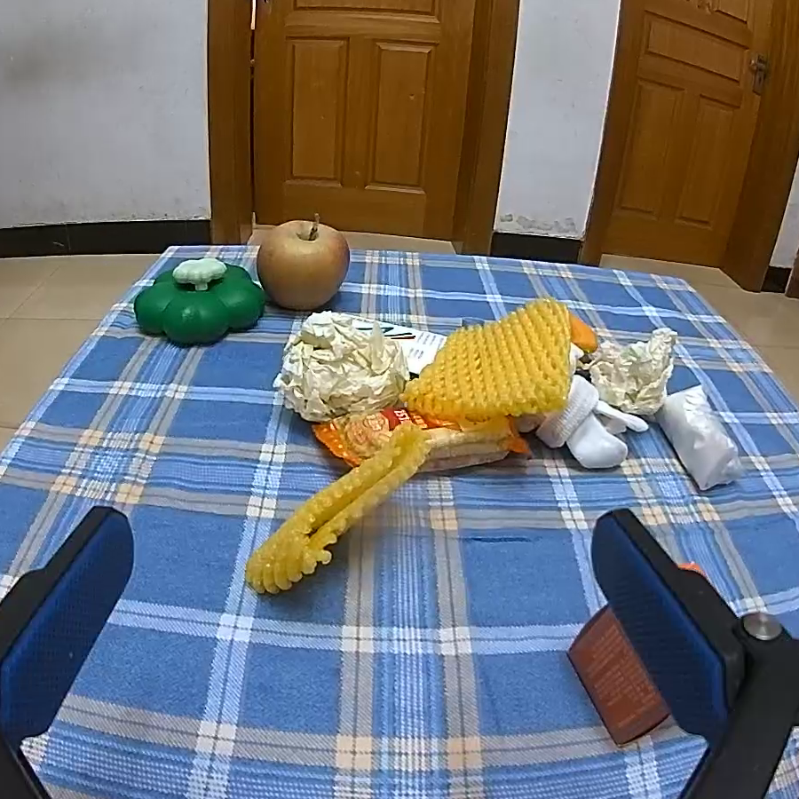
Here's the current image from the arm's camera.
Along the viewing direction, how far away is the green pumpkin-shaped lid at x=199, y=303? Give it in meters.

0.361m

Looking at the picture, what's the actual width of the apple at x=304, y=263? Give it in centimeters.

6.8cm

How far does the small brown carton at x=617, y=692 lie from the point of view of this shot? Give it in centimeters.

15.0cm

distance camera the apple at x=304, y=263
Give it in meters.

0.383m

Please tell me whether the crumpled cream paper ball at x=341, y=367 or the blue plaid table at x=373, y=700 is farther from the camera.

The crumpled cream paper ball

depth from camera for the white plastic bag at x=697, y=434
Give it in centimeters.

26.8cm

